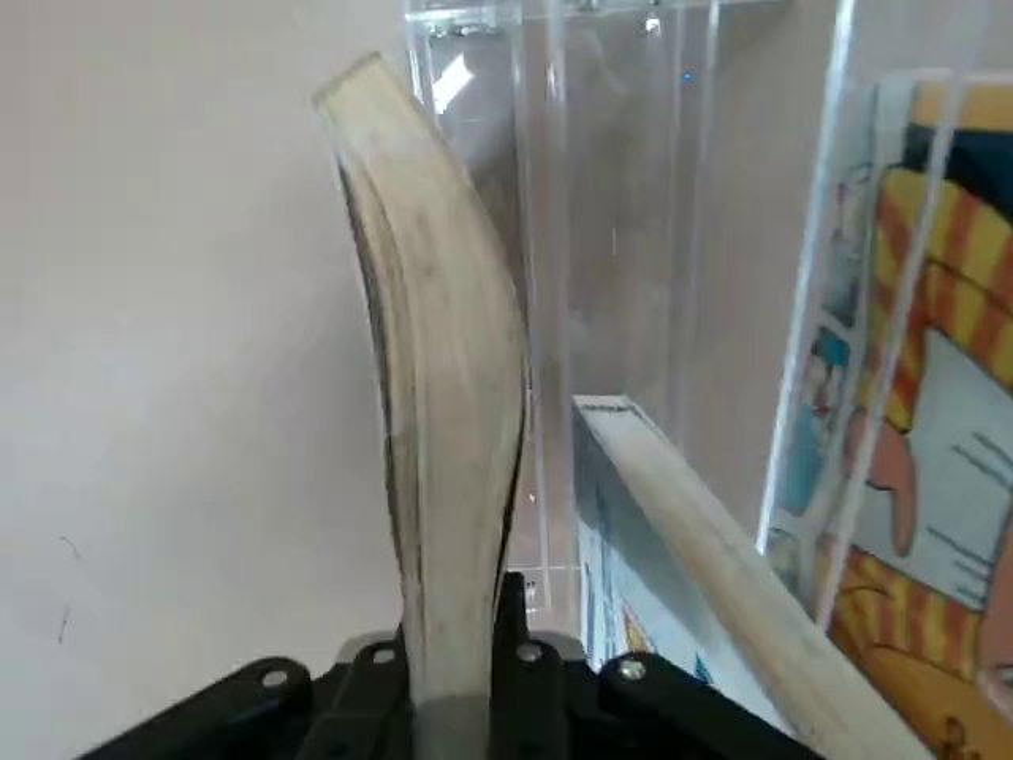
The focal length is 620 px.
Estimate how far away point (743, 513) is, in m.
0.367
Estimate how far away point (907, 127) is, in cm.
10.3
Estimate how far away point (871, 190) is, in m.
0.113
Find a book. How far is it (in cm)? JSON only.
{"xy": [440, 300], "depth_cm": 11.9}
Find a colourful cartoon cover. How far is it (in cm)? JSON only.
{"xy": [923, 610], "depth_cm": 11.3}
